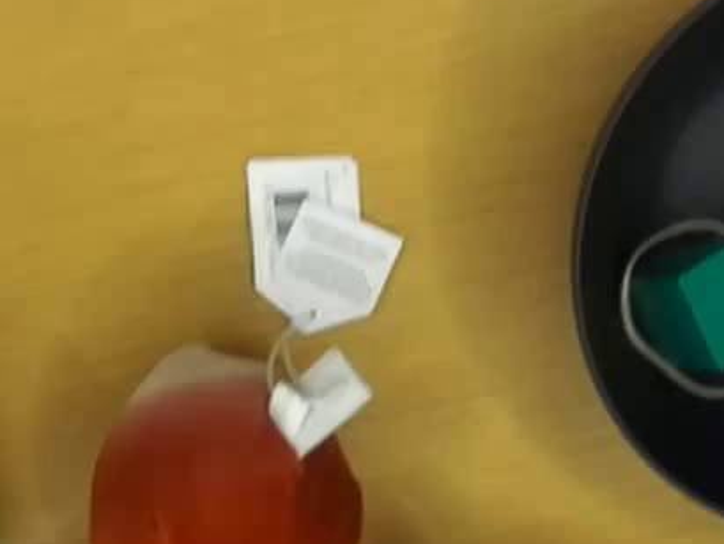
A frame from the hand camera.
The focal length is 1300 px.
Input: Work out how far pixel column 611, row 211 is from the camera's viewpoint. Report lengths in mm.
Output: The depth is 368mm.
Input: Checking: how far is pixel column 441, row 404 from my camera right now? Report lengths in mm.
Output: Roughly 409mm.
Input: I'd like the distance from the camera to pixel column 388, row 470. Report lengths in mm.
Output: Roughly 414mm.
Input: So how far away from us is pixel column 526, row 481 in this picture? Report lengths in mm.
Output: I'd estimate 416mm.
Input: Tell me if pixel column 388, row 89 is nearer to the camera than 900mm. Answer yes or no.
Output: yes
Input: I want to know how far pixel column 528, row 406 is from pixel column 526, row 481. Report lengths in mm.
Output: Straight line: 26mm.
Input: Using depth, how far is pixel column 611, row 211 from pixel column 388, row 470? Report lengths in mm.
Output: Estimated: 112mm.
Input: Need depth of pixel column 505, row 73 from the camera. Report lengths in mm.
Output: 384mm, roughly.
